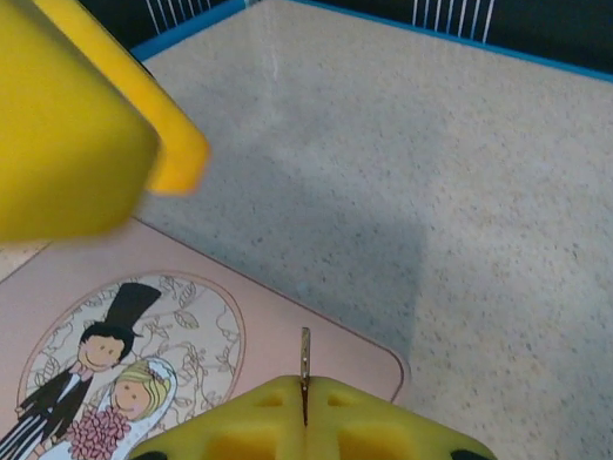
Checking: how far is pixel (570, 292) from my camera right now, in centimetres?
33.6 cm
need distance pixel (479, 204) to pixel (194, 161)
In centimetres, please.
33.6 cm
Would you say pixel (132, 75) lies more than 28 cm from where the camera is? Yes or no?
no
